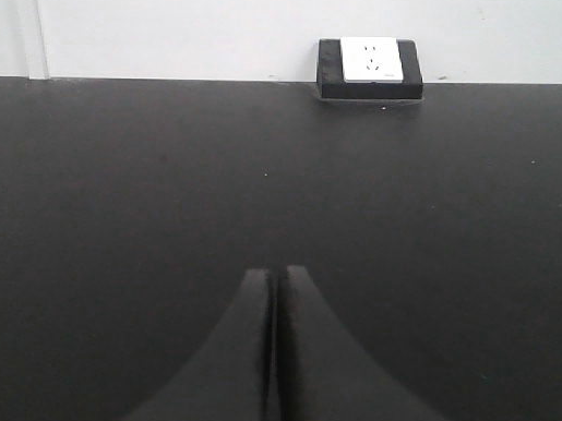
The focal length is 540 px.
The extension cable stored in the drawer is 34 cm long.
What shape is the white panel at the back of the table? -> roughly square
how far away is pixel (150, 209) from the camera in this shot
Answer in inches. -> 18.8 inches.
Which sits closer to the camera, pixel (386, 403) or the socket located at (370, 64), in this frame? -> Pixel (386, 403).
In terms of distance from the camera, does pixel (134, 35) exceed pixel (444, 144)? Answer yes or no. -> Yes.
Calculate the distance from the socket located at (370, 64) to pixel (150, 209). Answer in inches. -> 17.4 inches.
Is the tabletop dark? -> yes, it's black
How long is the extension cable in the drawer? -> 34 cm
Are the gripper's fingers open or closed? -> nearly closed
